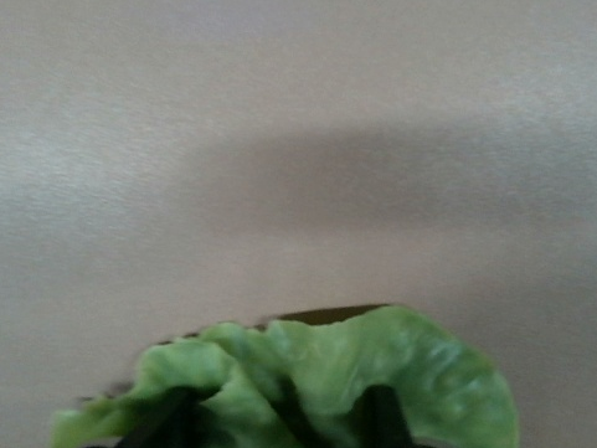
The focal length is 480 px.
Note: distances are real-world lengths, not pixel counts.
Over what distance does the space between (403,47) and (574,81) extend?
0.174 ft

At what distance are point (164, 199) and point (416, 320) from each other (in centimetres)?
8.2

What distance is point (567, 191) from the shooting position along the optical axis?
0.15 m

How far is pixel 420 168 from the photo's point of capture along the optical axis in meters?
0.14

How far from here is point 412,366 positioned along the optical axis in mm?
137

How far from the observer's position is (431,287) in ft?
0.49

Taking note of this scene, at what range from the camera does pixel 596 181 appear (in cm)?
14.7

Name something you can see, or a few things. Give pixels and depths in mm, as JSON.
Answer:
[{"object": "leaf", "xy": [438, 379], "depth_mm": 138}]

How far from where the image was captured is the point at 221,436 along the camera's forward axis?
137 mm

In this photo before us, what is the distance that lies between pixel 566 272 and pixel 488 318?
0.094 feet

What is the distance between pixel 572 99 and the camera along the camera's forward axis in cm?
14.4

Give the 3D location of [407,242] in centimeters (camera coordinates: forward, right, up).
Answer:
(14.7, 3.4, -0.6)

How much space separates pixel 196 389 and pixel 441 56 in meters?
0.12

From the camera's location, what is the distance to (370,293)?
14.9 centimetres

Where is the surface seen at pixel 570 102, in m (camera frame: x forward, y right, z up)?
(0.144, 0.082, 0.037)
